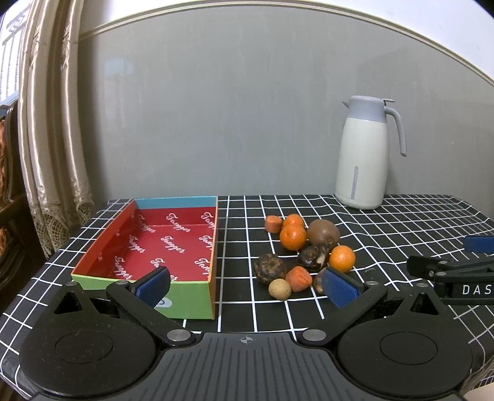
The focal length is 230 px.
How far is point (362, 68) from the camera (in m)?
0.49
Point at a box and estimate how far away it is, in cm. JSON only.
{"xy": [172, 233], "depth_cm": 41.1}
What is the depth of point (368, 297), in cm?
7.9
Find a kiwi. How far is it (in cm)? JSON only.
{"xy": [321, 231], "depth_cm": 34.8}
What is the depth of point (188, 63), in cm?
49.5
